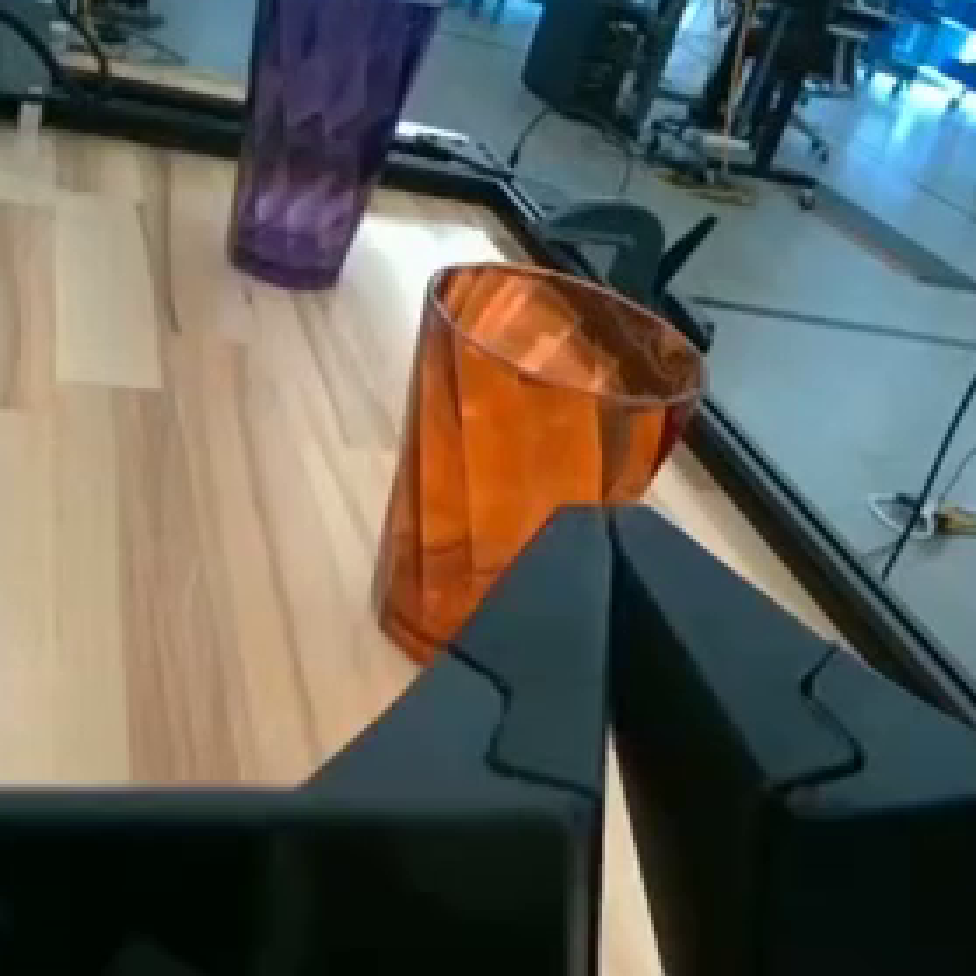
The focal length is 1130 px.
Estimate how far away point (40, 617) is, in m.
0.328
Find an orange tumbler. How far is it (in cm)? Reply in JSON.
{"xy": [526, 460], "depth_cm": 32.0}
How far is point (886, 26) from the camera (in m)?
4.305
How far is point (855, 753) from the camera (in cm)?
6.1
